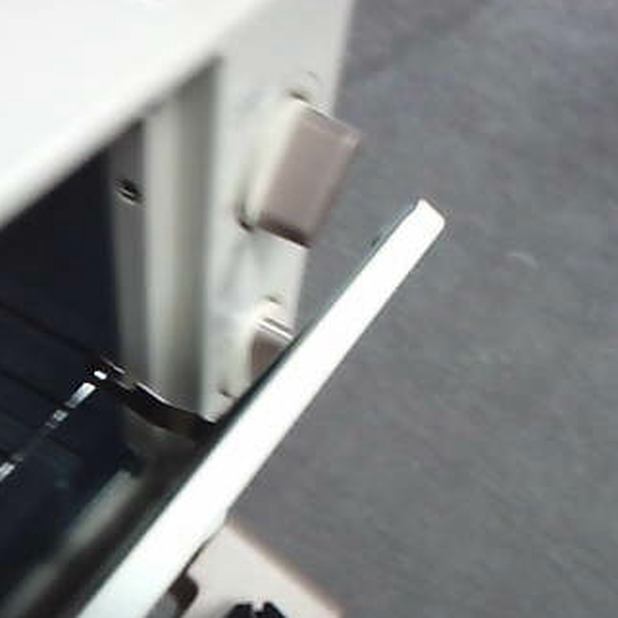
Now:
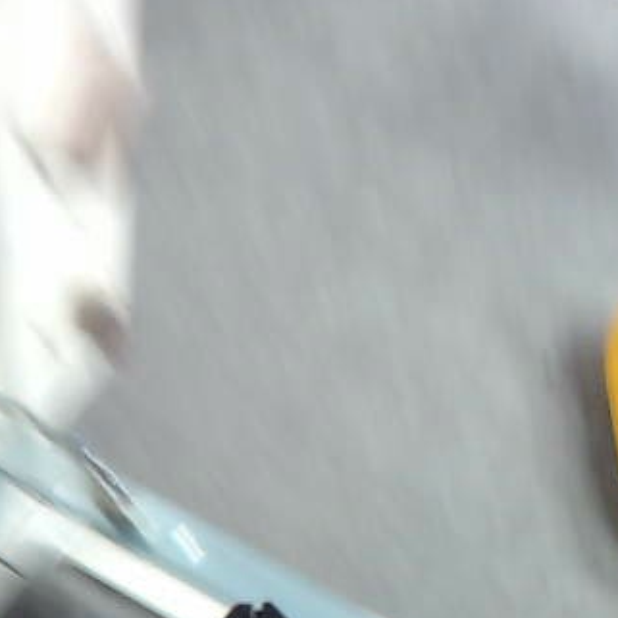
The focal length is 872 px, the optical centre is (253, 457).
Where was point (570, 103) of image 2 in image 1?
out of view
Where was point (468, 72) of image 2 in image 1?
[612, 118]
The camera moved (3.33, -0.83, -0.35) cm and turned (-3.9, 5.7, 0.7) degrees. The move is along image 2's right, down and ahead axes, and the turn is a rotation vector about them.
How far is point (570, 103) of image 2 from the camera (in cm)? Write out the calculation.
Same point in image 1: out of view, so can't triangulate
Depth ≈ 59.7 cm
